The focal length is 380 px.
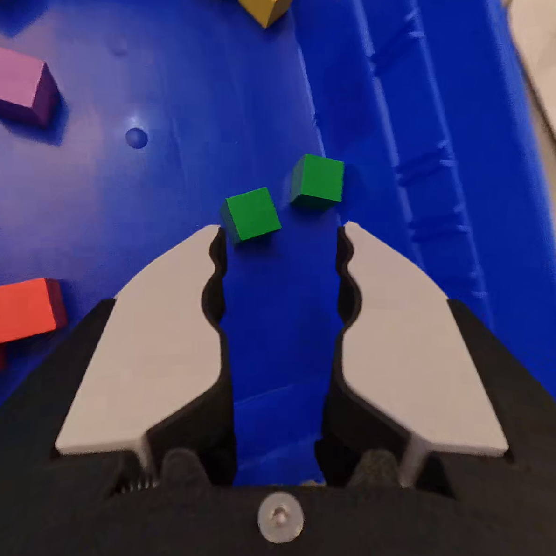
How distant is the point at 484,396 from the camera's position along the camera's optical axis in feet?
0.229

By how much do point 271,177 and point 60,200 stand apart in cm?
10.0

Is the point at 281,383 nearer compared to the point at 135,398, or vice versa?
the point at 135,398

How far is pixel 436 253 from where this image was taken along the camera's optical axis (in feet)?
0.492

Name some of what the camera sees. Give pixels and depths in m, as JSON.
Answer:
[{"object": "blue box", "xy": [414, 54], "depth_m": 0.137}]

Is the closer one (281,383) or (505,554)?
(505,554)

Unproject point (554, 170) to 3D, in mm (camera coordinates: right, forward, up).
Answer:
(185, 246, 73)

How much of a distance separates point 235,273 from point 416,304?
11.3cm

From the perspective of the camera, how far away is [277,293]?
195 mm

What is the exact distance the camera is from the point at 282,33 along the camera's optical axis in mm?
198

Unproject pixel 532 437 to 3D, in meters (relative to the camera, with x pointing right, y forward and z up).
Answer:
(0.042, 0.063, -0.026)

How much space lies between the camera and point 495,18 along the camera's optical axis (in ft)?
0.362

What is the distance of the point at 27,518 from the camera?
0.178 ft

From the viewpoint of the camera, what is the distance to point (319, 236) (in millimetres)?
201

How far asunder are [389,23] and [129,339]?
0.492 feet

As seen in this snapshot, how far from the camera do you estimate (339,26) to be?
166mm

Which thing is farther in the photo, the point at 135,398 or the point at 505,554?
the point at 135,398
